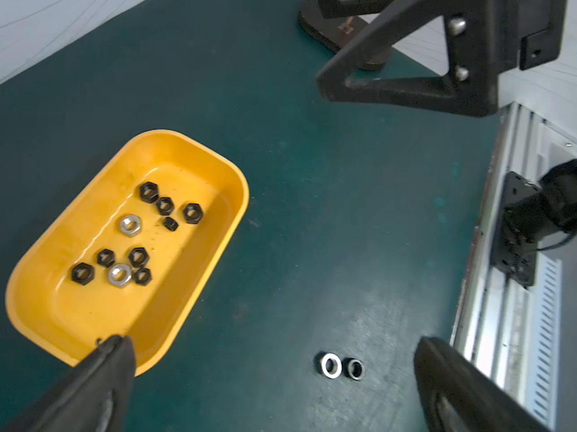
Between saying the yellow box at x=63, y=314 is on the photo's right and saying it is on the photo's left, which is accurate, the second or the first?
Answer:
the second
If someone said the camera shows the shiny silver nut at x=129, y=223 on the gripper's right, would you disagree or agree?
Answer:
disagree
